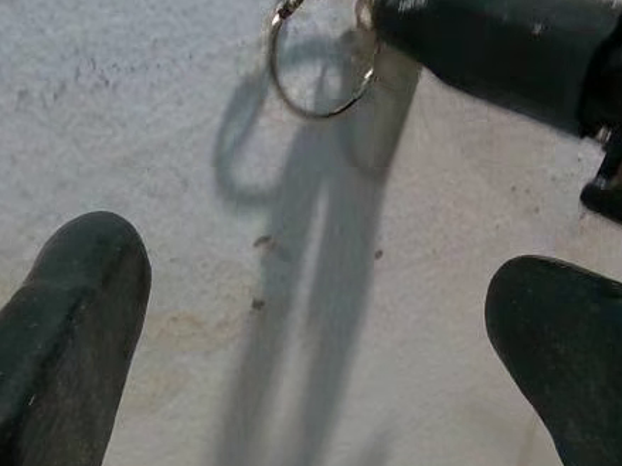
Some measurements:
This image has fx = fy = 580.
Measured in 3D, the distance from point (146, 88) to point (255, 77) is 3.4 cm.
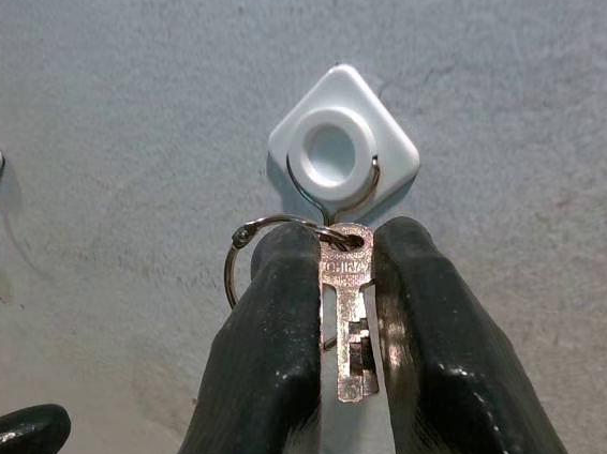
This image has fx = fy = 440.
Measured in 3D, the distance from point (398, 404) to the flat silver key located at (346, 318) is 3.7 cm.
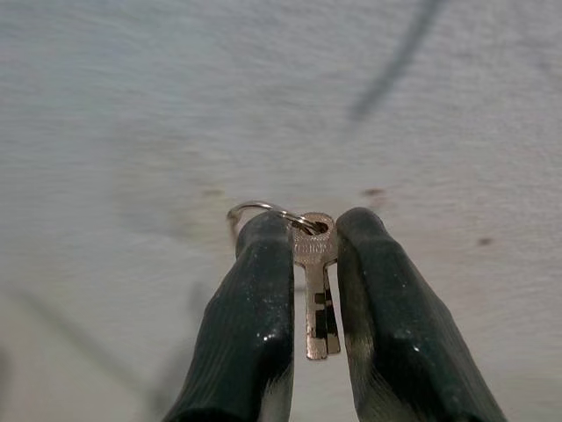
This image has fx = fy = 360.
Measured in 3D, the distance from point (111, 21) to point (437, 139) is 11.3 cm.
